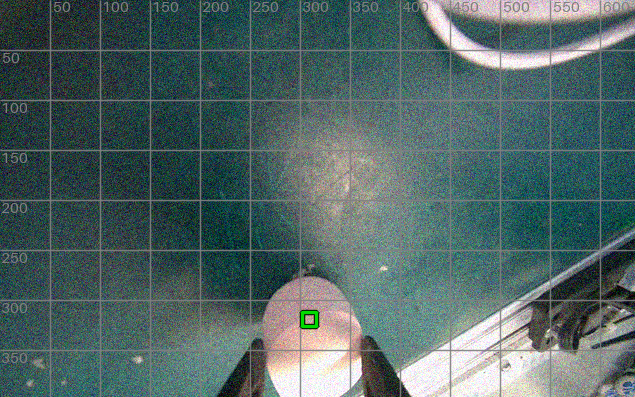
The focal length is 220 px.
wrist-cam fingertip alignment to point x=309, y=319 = Left by 2 mm; up by 20 mm
